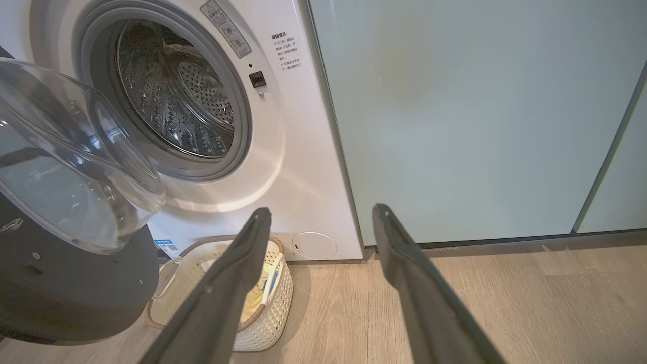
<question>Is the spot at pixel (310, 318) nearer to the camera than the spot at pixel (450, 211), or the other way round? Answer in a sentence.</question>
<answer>The nearer to the camera, of the spot at pixel (450, 211) and the spot at pixel (310, 318), is the spot at pixel (450, 211).</answer>
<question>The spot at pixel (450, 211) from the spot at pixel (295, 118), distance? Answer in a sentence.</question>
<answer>Measured in 3D, the distance from the spot at pixel (450, 211) to the spot at pixel (295, 118) is 13.2 inches.</answer>
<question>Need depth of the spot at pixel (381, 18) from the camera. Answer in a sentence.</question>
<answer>The spot at pixel (381, 18) sits 11.3 inches from the camera.</answer>
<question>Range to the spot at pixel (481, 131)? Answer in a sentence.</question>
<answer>In this image, the depth of the spot at pixel (481, 131) is roughly 14.0 inches.</answer>
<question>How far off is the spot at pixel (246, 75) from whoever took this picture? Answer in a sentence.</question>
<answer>The scene depth at the spot at pixel (246, 75) is 14.5 inches.</answer>
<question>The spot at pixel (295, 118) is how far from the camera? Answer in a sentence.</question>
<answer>From the viewpoint of this photo, the spot at pixel (295, 118) is 15.0 inches away.</answer>
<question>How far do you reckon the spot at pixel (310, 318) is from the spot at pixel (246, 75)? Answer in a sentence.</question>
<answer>A string stretched from the spot at pixel (310, 318) to the spot at pixel (246, 75) would measure 19.6 inches.</answer>
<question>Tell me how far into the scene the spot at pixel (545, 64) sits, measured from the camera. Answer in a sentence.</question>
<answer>The camera sees the spot at pixel (545, 64) at a depth of 11.5 inches.</answer>
